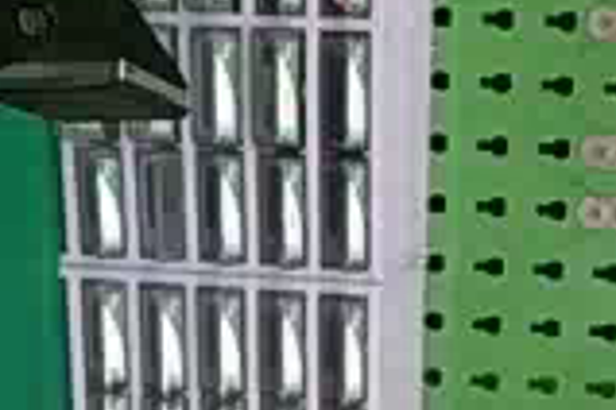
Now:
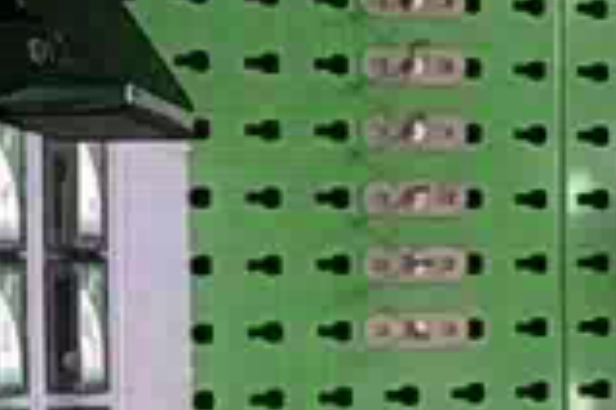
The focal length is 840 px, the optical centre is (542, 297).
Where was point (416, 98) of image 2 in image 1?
out of view
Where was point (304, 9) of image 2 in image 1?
out of view
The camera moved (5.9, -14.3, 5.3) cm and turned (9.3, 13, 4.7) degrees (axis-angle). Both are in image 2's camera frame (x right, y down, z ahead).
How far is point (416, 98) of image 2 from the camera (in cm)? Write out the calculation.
In image 1: out of view, so can't triangulate
Estimated depth ≈ 69.9 cm
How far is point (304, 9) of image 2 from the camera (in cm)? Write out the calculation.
In image 1: out of view, so can't triangulate
Estimated depth ≈ 68.3 cm
